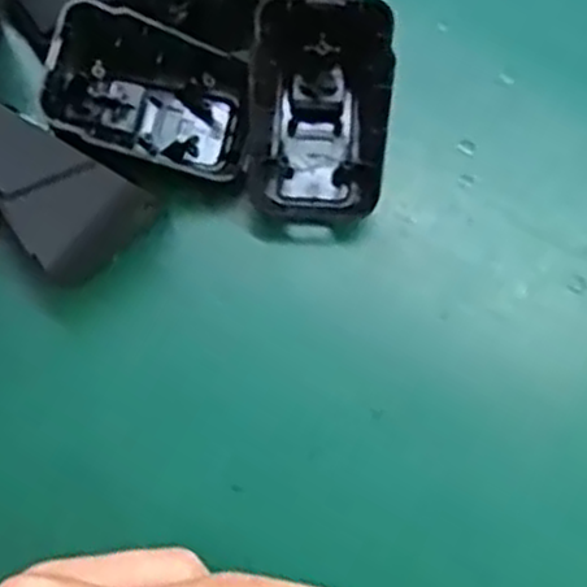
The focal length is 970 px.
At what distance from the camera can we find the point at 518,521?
31.4cm

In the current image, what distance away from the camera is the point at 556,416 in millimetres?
317

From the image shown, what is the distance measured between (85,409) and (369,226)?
0.371ft

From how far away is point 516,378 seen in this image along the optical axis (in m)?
0.319

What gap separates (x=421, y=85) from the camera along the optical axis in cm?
33.3

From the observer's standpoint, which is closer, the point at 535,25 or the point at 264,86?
the point at 264,86

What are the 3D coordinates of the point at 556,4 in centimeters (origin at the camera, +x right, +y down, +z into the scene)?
(9.4, -10.3, 34.7)

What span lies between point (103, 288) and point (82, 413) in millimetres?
42

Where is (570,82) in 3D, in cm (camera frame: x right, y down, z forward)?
(9.5, -7.3, 33.6)

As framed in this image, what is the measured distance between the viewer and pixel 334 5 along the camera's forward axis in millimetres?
297

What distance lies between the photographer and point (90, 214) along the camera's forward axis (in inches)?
11.36

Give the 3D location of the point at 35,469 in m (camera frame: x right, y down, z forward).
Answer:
(-0.085, 0.058, 0.314)

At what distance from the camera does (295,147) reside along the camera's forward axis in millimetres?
329

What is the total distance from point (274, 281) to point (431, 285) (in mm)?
52

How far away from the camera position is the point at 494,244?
322 mm

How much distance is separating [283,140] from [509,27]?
9.1 cm

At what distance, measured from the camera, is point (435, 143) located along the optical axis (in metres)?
0.330

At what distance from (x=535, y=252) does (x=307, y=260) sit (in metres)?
0.075

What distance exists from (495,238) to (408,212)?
30mm
